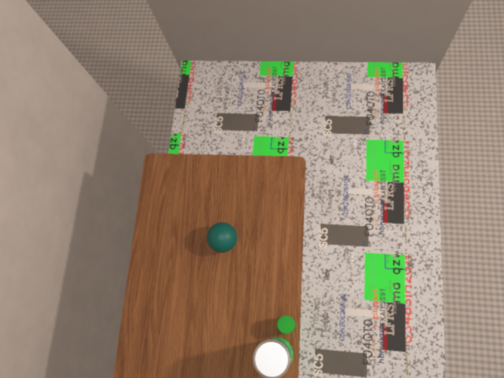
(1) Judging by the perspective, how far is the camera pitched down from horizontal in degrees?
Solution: 72
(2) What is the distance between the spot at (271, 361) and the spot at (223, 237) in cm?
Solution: 22.7
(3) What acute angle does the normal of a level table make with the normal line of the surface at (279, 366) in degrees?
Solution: 1
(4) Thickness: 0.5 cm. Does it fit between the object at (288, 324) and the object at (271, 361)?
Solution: Yep
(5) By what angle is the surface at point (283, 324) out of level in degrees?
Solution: 0
